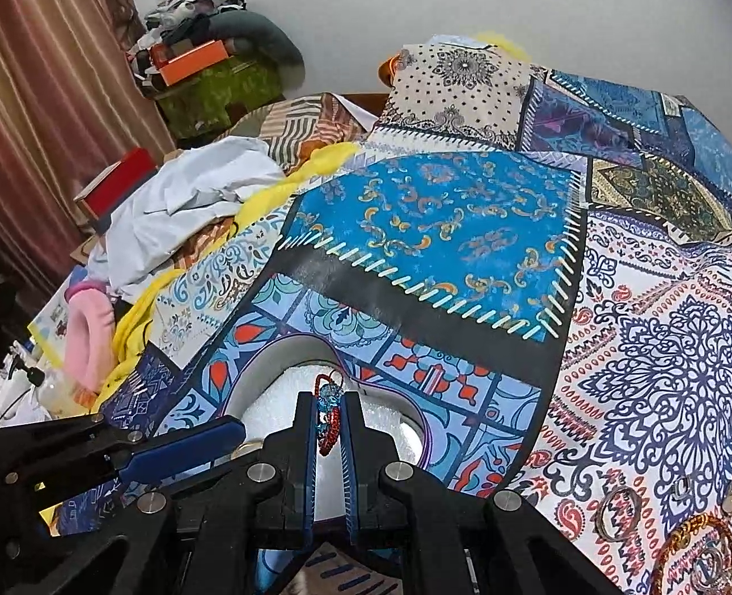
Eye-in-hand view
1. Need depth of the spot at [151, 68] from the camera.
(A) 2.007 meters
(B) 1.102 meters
B
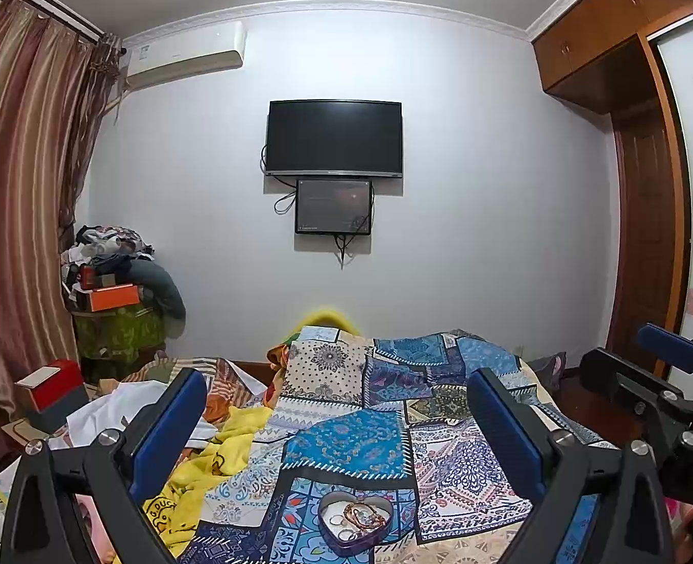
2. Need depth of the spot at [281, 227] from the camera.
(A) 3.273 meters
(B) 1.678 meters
B
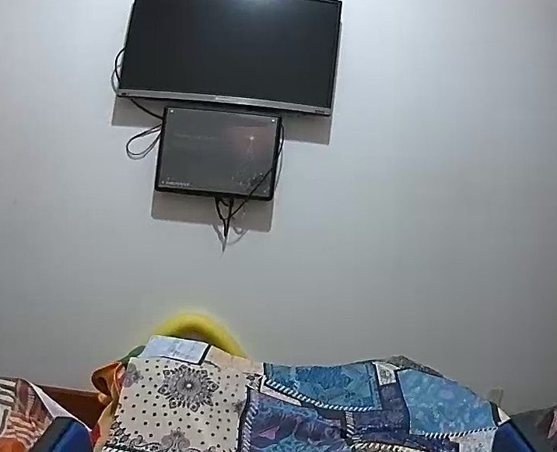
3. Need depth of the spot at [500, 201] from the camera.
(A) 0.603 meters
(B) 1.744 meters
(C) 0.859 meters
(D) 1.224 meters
B
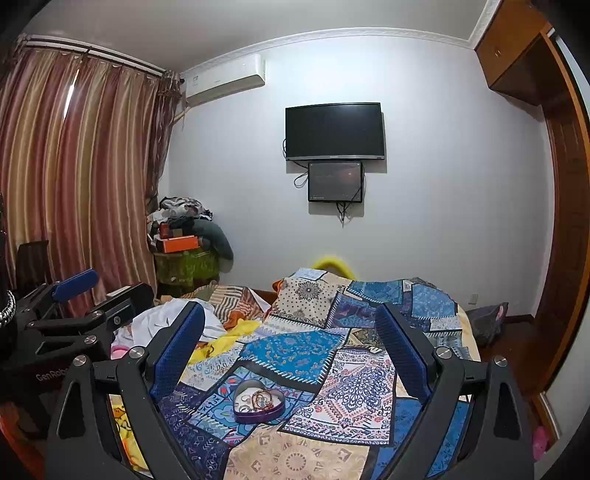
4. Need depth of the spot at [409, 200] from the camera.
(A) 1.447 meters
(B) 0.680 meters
A
